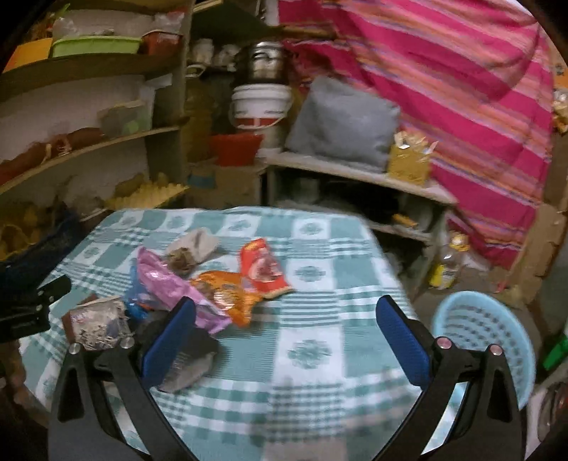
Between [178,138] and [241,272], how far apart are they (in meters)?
0.72

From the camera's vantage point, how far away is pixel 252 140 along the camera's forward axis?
2.677 feet

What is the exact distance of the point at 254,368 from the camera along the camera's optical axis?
0.676 feet

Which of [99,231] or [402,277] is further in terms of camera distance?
[402,277]

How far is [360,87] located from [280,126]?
1.509 ft

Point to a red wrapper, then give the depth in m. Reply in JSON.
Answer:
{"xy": [262, 269], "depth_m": 0.318}

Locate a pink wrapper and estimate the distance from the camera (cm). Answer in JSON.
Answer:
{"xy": [170, 283], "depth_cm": 20.0}

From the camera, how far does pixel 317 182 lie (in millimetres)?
918

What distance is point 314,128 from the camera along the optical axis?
0.87 metres

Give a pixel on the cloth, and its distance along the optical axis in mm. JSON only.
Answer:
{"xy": [319, 283], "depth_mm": 336}

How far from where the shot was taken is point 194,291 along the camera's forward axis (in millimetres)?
210

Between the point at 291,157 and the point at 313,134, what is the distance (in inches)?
6.02

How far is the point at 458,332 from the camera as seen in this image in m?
0.30

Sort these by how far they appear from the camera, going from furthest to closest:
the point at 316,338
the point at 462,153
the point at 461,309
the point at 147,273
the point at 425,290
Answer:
1. the point at 425,290
2. the point at 462,153
3. the point at 461,309
4. the point at 316,338
5. the point at 147,273

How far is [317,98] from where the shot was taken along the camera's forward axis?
76.6cm

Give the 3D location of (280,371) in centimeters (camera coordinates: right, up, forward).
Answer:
(-0.4, -15.2, 20.5)

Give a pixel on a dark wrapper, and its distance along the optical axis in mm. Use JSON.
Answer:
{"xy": [188, 368], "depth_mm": 169}

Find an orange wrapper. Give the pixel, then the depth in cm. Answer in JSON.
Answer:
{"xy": [227, 294], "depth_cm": 29.1}

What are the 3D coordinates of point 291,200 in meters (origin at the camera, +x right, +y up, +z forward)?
(0.030, 0.147, 0.978)

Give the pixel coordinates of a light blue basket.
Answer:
(486, 333)

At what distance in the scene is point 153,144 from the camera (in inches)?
32.02

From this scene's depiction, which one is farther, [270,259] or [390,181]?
[390,181]

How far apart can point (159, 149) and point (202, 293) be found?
845mm
